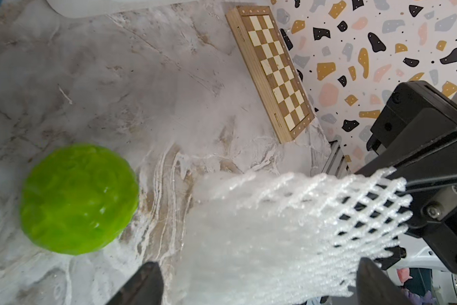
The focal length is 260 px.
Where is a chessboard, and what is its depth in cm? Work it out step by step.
Location: (258, 37)
Opposite edges: (245, 6), (299, 133)
Span in pixels = √((299 − 245)² + (133 − 6)²) = 138 px
Physical span ≈ 23.4 cm
Distance = focal length × physical span / span in pixels = 260 × 23.4 / 138 = 44.1 cm
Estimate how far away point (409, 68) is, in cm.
58.3
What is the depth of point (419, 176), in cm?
13.0
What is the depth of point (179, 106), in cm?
33.0
